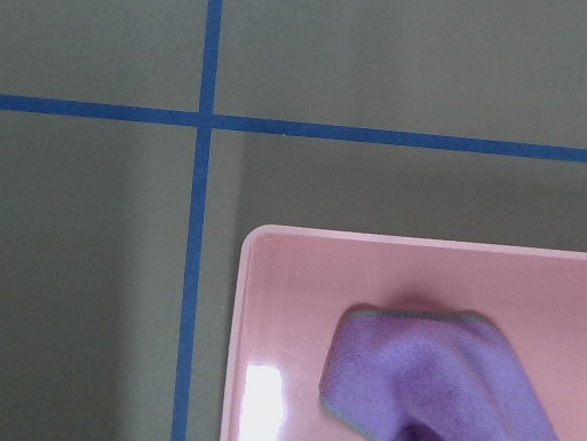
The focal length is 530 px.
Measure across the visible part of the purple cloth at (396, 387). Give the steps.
True size ~ 15.2 cm
Edges: (320, 387), (531, 387)
Size in pixels = 531 - 320 = 211 px
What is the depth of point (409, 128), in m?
0.392
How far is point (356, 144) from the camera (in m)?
0.387
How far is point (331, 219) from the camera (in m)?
0.385
